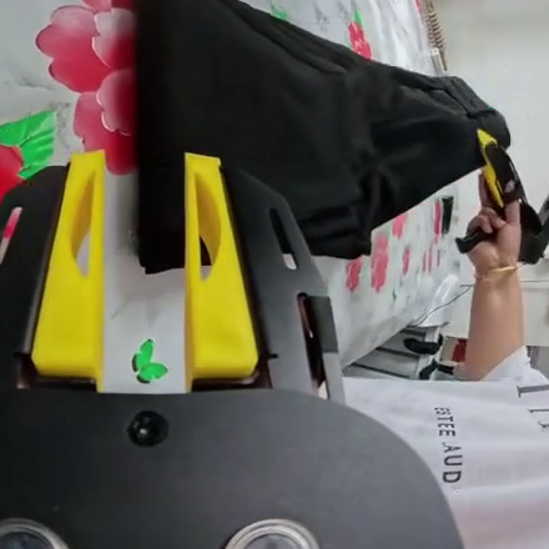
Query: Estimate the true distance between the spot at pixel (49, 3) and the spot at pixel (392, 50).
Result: roughly 930 mm
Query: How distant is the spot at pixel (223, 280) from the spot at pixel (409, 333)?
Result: I'd say 1753 mm.
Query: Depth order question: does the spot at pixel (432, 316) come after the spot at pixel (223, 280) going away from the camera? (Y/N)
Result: Y
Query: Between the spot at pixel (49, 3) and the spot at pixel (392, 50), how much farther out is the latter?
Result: Looks like 683 mm.
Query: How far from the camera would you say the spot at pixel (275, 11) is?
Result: About 344 mm.
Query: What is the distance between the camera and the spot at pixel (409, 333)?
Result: I'd estimate 1683 mm.
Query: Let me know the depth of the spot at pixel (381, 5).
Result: The depth is 756 mm.
